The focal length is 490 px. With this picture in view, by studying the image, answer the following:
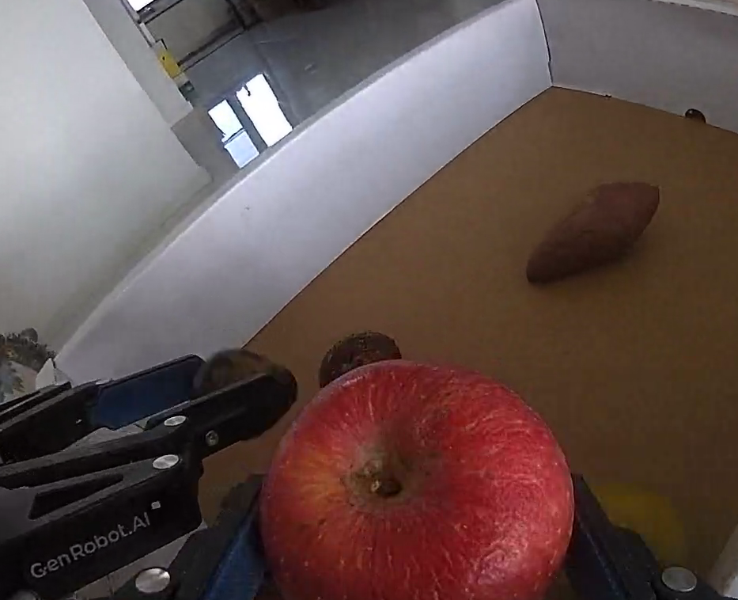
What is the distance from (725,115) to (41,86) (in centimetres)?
185.7

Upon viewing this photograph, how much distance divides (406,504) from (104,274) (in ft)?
6.805

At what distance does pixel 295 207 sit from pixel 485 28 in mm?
193

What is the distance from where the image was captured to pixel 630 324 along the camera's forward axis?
20.7 cm

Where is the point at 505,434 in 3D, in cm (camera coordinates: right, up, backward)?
(2.3, -2.3, -8.0)

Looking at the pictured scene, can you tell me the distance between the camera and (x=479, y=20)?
0.305 metres

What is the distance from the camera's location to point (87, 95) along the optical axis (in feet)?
4.721

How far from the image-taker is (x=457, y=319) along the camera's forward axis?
0.250 m

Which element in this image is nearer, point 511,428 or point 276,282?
point 511,428

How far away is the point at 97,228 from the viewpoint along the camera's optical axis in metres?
1.719

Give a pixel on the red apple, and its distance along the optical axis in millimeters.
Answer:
(418,509), 74 millimeters

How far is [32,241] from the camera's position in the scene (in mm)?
1563

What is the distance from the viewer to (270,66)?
2.896 meters

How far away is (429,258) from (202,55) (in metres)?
4.856

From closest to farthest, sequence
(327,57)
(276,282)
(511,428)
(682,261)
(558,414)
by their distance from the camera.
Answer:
1. (511,428)
2. (558,414)
3. (682,261)
4. (276,282)
5. (327,57)

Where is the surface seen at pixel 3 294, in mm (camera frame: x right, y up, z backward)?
(-1496, 71, -1580)

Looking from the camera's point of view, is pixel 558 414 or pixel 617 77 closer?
pixel 558 414

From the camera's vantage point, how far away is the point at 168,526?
9.3 centimetres
